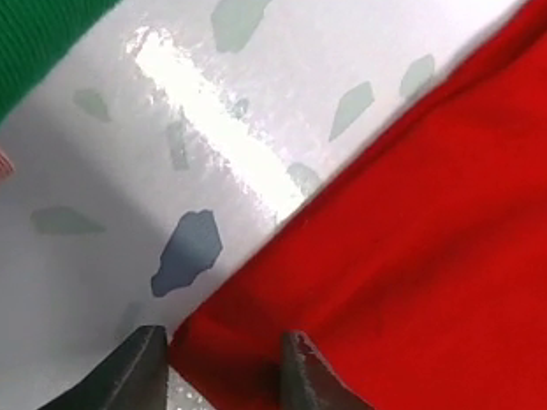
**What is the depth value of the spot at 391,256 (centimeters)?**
16.6 centimeters.

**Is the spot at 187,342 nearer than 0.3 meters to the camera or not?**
Yes.

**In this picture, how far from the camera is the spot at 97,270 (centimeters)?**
14.5 centimeters.

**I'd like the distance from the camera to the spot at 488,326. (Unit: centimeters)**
17.9 centimeters.

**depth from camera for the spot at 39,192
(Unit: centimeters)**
13.8 centimeters.

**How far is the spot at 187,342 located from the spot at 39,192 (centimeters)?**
4.7 centimeters.

